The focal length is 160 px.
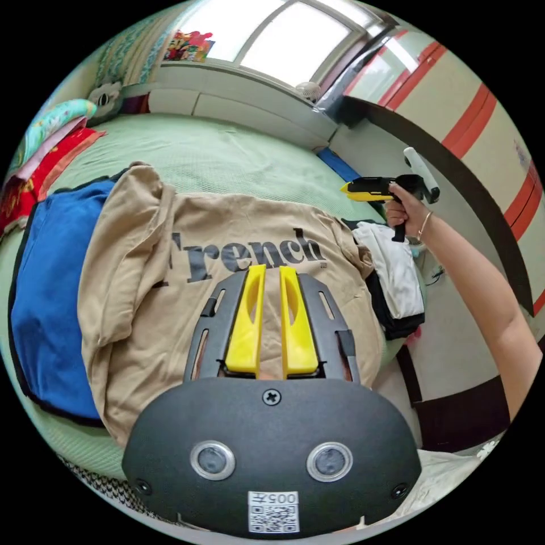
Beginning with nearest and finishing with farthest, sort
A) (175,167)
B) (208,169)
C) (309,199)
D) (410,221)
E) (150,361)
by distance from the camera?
(150,361)
(410,221)
(175,167)
(208,169)
(309,199)

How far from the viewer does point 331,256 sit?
0.394 m

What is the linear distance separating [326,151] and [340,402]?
1764 mm

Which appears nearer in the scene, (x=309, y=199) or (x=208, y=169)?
(x=208, y=169)

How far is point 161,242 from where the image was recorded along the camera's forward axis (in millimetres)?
190

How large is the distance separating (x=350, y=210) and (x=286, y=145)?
82.4 centimetres

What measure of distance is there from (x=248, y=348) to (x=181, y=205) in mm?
269

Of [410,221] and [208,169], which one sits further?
[208,169]

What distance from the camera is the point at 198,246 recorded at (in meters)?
0.248

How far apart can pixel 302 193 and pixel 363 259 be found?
32.2 cm

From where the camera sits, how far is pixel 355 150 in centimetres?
113.5

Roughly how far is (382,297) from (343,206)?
19.37 inches

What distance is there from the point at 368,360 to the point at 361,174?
1.527 m

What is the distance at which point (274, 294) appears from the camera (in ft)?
0.881

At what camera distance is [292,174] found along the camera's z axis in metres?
0.637

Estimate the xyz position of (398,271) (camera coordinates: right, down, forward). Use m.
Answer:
(0.364, -0.014, 0.386)

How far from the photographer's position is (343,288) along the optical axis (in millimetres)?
358

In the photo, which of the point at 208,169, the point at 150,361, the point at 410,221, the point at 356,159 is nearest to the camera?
the point at 150,361

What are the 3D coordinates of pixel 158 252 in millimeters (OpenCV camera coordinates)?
(-160, -33, 182)

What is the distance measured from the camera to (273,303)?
0.261 metres

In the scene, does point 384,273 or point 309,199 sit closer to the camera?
point 384,273

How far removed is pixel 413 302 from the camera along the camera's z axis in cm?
35.5

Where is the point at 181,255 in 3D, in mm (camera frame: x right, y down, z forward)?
(-146, -32, 223)
